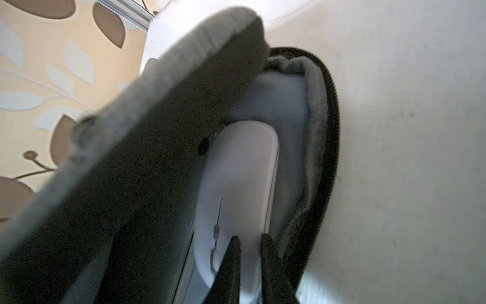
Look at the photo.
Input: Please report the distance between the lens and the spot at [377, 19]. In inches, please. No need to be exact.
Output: about 4 in
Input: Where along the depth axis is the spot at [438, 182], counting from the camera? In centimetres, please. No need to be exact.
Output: about 8 cm
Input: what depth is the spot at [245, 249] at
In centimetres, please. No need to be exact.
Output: about 10 cm
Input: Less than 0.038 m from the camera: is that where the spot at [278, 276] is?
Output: nope
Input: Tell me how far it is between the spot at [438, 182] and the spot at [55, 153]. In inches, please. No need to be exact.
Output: about 22 in
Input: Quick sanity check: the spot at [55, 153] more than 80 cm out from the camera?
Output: nope
